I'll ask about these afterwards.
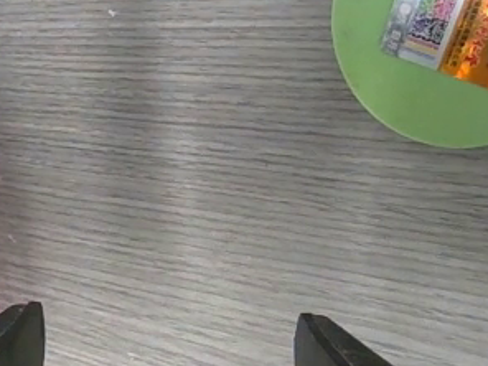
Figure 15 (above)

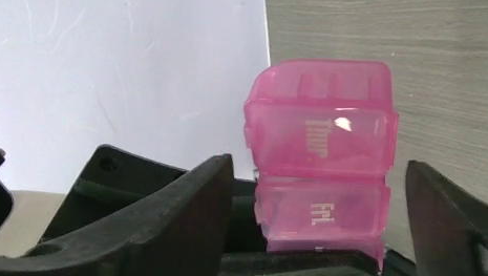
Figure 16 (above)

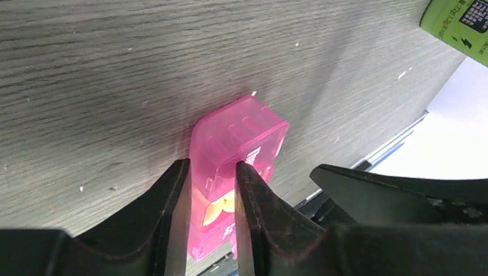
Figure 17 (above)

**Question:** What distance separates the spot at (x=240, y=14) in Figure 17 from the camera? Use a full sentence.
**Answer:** The image puts the spot at (x=240, y=14) in Figure 17 at a depth of 12 cm.

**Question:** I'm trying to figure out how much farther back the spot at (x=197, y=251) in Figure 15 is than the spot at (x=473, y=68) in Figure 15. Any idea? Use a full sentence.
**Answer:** Compared with the spot at (x=473, y=68) in Figure 15, the spot at (x=197, y=251) in Figure 15 is farther from the lens by 7 cm.

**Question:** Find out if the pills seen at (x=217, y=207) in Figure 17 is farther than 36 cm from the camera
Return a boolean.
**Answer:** false

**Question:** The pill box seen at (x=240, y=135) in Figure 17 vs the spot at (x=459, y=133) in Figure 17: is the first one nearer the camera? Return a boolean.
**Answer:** true

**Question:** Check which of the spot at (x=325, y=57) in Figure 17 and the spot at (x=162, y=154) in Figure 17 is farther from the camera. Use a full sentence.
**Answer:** From the camera's viewpoint, the farther of the spot at (x=325, y=57) in Figure 17 and the spot at (x=162, y=154) in Figure 17 is the spot at (x=325, y=57) in Figure 17.

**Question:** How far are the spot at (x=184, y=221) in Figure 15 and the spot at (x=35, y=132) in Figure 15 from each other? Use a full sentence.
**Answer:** The distance from the spot at (x=184, y=221) in Figure 15 to the spot at (x=35, y=132) in Figure 15 is 6 cm.

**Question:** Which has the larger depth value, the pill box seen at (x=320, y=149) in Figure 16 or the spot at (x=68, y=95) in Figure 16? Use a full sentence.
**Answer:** Measured from the camera, the farther of the pill box seen at (x=320, y=149) in Figure 16 and the spot at (x=68, y=95) in Figure 16 is the spot at (x=68, y=95) in Figure 16.

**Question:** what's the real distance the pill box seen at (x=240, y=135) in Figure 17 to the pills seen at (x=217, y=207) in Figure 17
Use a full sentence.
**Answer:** The pill box seen at (x=240, y=135) in Figure 17 and the pills seen at (x=217, y=207) in Figure 17 sit about 4 cm from each other.

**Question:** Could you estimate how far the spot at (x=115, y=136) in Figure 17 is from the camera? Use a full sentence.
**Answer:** Relative to the camera, the spot at (x=115, y=136) in Figure 17 sits at a depth of 12 cm.

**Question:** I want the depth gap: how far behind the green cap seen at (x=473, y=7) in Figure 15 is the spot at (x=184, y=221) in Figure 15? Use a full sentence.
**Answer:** Subtracting the depth of the green cap seen at (x=473, y=7) in Figure 15 from that of the spot at (x=184, y=221) in Figure 15 gives 7 cm.

